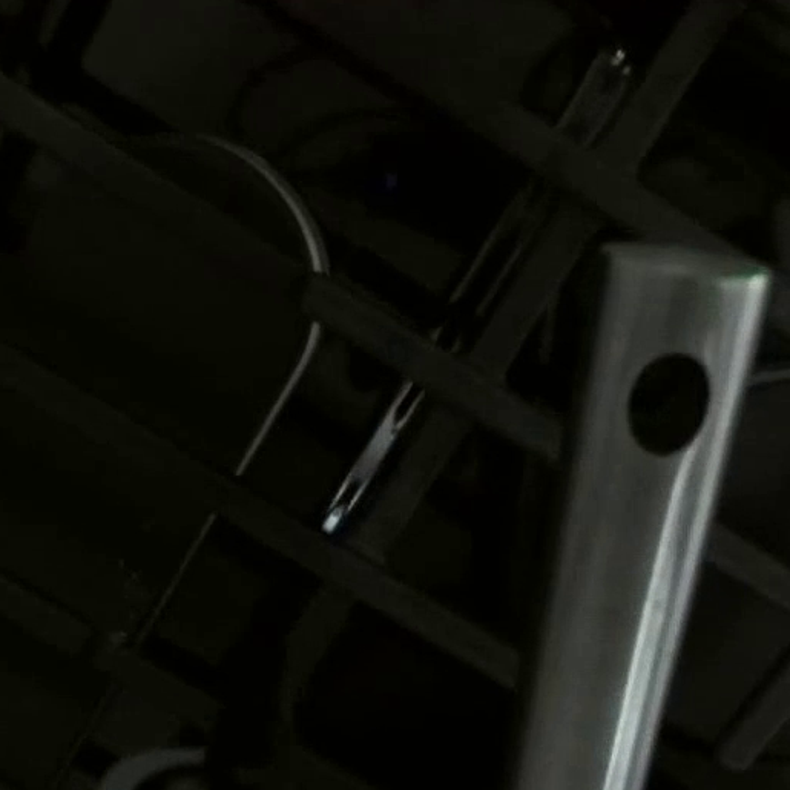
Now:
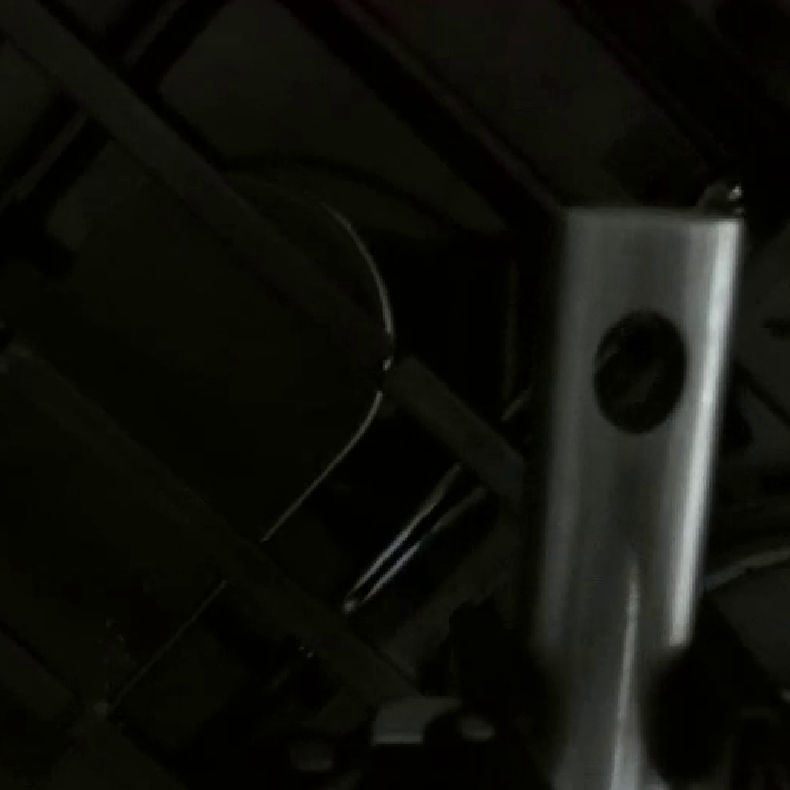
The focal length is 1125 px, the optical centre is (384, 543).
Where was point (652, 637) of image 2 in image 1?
moved
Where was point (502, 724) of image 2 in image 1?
on the gripper
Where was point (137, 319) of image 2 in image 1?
[88, 288]
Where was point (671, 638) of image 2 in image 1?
moved
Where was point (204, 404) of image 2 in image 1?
[164, 353]
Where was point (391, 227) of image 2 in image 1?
[308, 154]
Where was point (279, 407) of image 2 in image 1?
[231, 342]
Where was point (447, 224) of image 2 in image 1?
[358, 141]
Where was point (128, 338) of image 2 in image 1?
[83, 306]
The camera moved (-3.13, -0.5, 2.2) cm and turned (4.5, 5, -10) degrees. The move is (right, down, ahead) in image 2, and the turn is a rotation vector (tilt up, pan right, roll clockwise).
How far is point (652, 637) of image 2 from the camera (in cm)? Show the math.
In image 1: it moved, so can't triangulate
Depth by eye ≈ 14.9 cm
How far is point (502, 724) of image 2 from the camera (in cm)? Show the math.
In image 1: it moves with the camera, so can't triangulate
Depth by eye ≈ 12.9 cm
